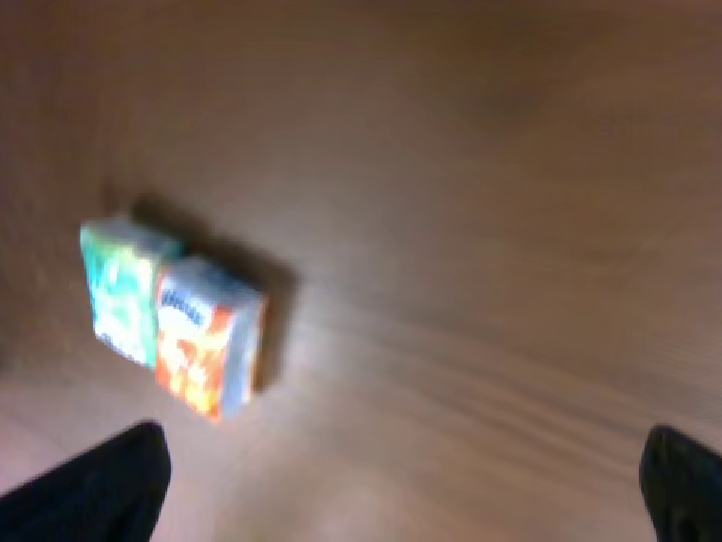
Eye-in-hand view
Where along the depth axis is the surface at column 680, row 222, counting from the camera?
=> Around 6 inches
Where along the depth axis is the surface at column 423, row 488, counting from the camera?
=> Around 9 inches
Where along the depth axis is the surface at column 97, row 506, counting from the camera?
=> Around 3 inches
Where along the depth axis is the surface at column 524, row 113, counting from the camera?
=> Around 6 inches
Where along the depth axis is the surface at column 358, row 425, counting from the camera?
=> Around 10 inches
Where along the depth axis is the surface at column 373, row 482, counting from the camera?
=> Around 10 inches
